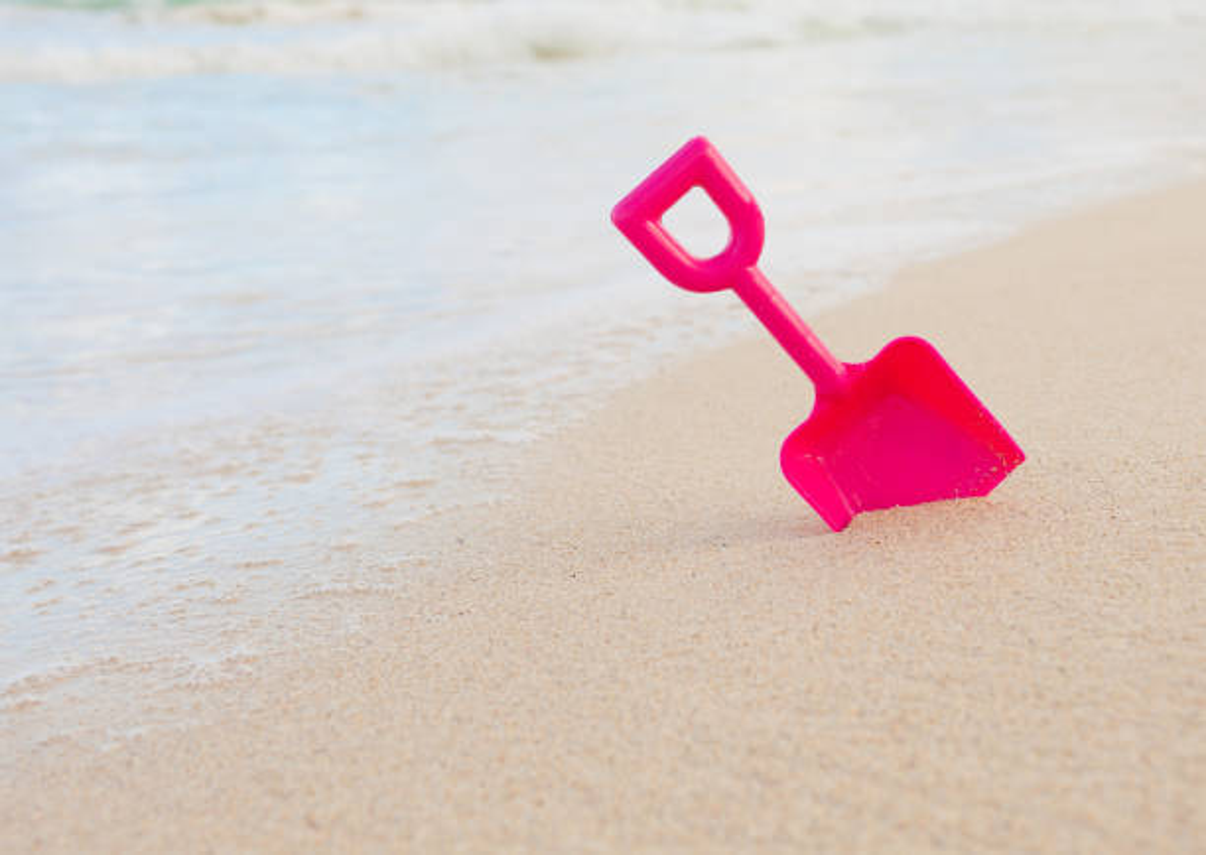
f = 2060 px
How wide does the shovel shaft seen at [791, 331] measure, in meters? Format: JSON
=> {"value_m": 0.014}
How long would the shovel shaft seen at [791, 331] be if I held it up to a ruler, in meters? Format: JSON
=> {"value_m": 0.074}
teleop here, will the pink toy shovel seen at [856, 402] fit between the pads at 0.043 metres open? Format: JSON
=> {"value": false}
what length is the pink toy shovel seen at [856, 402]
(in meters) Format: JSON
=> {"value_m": 0.209}
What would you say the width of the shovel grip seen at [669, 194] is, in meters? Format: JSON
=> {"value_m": 0.056}
